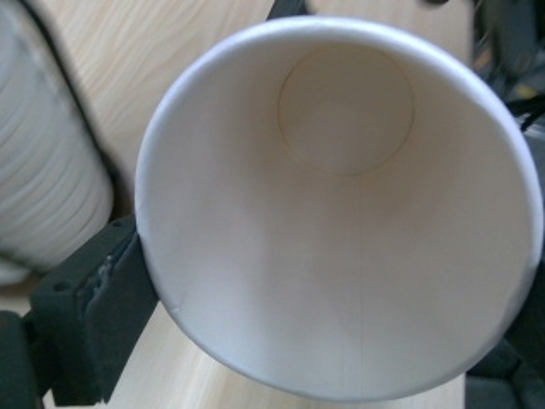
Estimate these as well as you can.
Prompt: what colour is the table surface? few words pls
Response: light wood, pale beige

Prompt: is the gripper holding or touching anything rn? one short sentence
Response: Yes, it's holding an empty white paper cup between its black fingers.

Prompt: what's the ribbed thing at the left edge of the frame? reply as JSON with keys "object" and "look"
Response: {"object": "unclear, possibly a stack of cups", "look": "whitish, rounded, with ridges running across it"}

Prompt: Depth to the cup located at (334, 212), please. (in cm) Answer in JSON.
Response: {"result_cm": 13.8}

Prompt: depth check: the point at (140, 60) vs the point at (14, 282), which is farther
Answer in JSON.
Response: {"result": "point at (140, 60)"}

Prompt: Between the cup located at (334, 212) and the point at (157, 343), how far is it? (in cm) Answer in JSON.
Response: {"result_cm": 12.4}

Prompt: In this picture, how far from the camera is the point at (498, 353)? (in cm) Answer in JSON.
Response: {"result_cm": 32.1}

